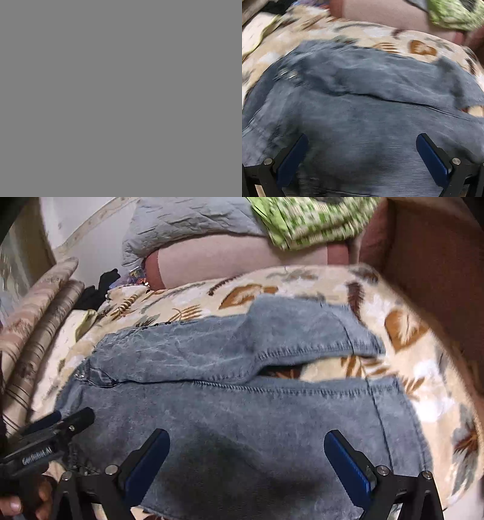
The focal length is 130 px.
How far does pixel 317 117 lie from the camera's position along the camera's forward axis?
178 mm

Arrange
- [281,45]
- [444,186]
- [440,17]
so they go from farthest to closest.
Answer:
[440,17] → [281,45] → [444,186]

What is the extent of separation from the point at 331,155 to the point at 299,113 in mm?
76

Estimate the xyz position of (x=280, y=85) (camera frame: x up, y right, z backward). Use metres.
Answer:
(0.023, -0.147, -0.192)

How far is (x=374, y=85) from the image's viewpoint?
0.218 metres

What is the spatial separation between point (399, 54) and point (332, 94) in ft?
0.791

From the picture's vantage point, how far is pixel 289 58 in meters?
0.229

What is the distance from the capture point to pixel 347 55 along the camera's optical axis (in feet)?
0.824

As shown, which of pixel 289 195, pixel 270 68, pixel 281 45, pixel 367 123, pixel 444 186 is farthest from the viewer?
pixel 281 45

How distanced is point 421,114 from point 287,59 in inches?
11.56

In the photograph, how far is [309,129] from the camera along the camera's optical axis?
16.2 centimetres

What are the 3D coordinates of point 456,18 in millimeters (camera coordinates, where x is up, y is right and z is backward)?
(377, 442, -385)

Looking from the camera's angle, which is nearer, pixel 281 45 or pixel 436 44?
pixel 281 45

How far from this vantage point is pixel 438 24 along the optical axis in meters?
0.464

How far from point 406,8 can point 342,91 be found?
0.551 metres

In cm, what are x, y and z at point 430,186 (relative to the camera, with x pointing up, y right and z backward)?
(-12.9, 10.0, -13.4)

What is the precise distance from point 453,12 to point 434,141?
23.04 inches

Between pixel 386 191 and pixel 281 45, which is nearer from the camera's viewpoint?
pixel 386 191

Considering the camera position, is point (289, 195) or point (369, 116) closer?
point (289, 195)

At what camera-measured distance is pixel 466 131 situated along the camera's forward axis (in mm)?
201

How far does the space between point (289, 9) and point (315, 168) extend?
733mm

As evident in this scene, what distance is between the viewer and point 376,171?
0.479ft

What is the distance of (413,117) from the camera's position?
21.0 cm
